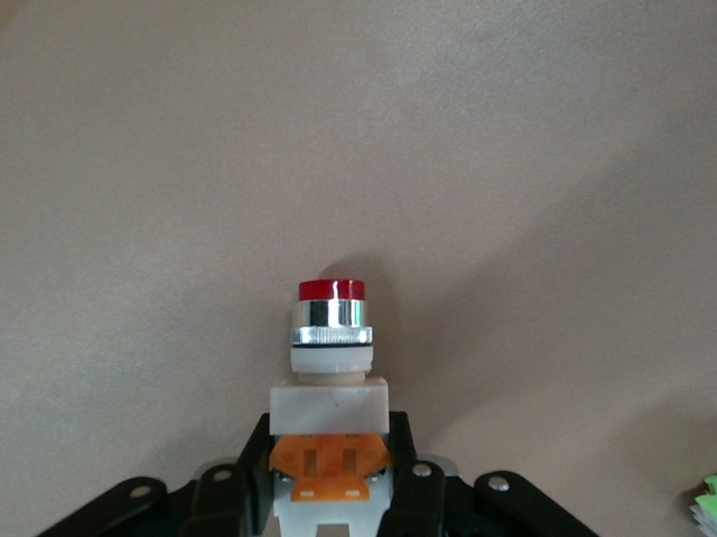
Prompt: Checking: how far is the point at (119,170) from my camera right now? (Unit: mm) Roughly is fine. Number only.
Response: 155

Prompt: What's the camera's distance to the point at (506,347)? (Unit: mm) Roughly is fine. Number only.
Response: 164

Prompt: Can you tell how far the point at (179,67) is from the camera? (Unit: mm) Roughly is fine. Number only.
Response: 149

